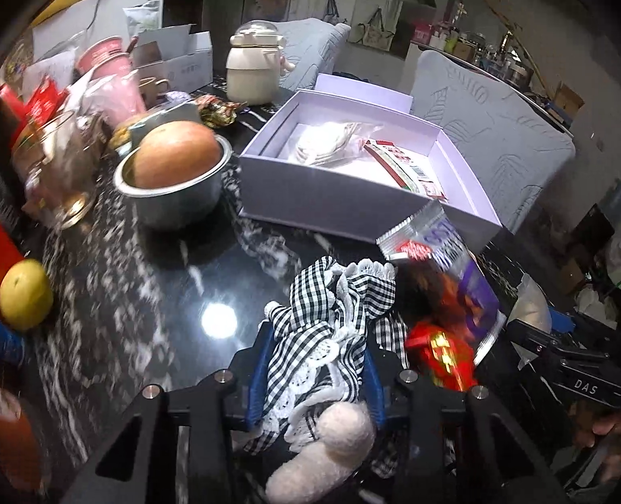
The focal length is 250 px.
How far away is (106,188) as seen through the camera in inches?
8.25

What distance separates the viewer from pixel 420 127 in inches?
12.10

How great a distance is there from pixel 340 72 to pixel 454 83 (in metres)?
1.81

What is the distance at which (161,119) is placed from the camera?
223mm

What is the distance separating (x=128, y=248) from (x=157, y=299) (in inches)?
2.50

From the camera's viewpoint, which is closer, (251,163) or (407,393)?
(407,393)

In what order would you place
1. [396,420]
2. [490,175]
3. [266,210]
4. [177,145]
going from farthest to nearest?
1. [490,175]
2. [266,210]
3. [177,145]
4. [396,420]

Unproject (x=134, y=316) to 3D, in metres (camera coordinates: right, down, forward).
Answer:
(-0.121, 0.042, 0.135)

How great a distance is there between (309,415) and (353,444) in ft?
0.06

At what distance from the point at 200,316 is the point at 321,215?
116 millimetres

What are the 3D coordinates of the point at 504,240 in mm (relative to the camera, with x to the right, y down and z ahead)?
(253, -19, 251)

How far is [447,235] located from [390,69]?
2.17 meters

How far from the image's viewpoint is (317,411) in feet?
0.23

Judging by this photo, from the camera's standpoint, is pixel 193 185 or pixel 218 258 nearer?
pixel 193 185

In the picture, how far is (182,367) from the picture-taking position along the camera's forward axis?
0.12 meters

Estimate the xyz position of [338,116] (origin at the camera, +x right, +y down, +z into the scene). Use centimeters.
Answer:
(4.1, -19.8, 32.1)

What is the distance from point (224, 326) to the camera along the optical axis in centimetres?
14.4

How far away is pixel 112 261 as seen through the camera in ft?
0.51

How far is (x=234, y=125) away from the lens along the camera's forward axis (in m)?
0.32

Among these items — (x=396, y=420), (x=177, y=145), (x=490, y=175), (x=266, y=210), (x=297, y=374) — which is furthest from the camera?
(x=490, y=175)

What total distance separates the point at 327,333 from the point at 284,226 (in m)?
0.13

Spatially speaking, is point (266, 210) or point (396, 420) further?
point (266, 210)

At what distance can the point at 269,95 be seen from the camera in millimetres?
377
